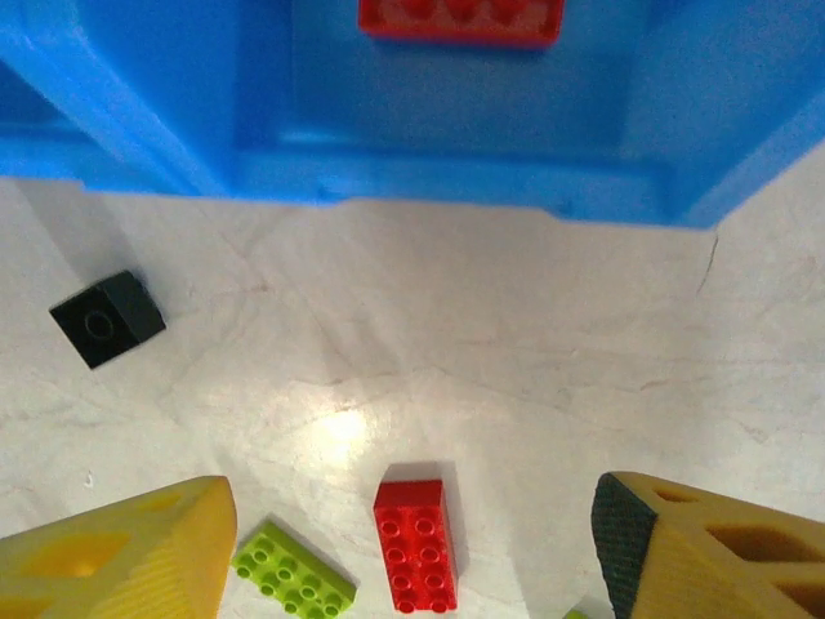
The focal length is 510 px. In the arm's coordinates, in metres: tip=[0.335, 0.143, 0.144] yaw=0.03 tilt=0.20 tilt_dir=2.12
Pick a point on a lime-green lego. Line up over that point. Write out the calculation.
Lime-green lego: at (288, 574)
Going straight down, the gripper lands at: (443, 307)
Offset right in the picture ≈ -0.080 m
Offset up in the picture ≈ -0.146 m
Picture right, in the arm's axes = (cos(yaw), sin(yaw)) = (cos(0.03), sin(0.03)) = (1.000, 0.030)
Picture up, in the arm's axes = (-sin(yaw), cos(yaw)) = (-0.030, 1.000)
Move = offset right * picture right + offset up * picture up = -0.080 * (1.000, 0.030) + (-0.146) * (-0.030, 1.000) = (-0.076, -0.148) m
Goal = tip + move = (0.335, 0.143) + (-0.076, -0.148) = (0.259, -0.005) m
Distance to move = sqrt((-0.076)^2 + (-0.148)^2) = 0.166 m
Already lined up (within 0.02 m)? 0.166 >= 0.02, so no
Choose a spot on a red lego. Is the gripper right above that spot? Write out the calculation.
Red lego: at (410, 508)
Going straight down, the gripper lands at: (443, 307)
Offset right in the picture ≈ -0.014 m
Offset up in the picture ≈ -0.092 m
Picture right, in the arm's axes = (cos(yaw), sin(yaw)) = (cos(0.03), sin(0.03)) = (1.000, 0.030)
Picture up, in the arm's axes = (-sin(yaw), cos(yaw)) = (-0.030, 1.000)
Move = offset right * picture right + offset up * picture up = -0.014 * (1.000, 0.030) + (-0.092) * (-0.030, 1.000) = (-0.011, -0.092) m
Goal = tip + move = (0.335, 0.143) + (-0.011, -0.092) = (0.324, 0.051) m
Distance to move = sqrt((-0.011)^2 + (-0.092)^2) = 0.093 m
Lined up (within 0.02 m)? 0.093 >= 0.02, so no
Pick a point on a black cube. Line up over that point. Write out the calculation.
Black cube: at (112, 316)
Going straight down, the gripper lands at: (443, 307)
Offset right in the picture ≈ -0.139 m
Offset up in the picture ≈ 0.000 m
Picture right, in the arm's axes = (cos(yaw), sin(yaw)) = (cos(0.03), sin(0.03)) = (1.000, 0.030)
Picture up, in the arm's axes = (-sin(yaw), cos(yaw)) = (-0.030, 1.000)
Move = offset right * picture right + offset up * picture up = -0.139 * (1.000, 0.030) + 0.000 * (-0.030, 1.000) = (-0.139, -0.004) m
Goal = tip + move = (0.335, 0.143) + (-0.139, -0.004) = (0.196, 0.139) m
Distance to move = sqrt((-0.139)^2 + (-0.004)^2) = 0.139 m
Already lined up (within 0.02 m)? 0.139 >= 0.02, so no
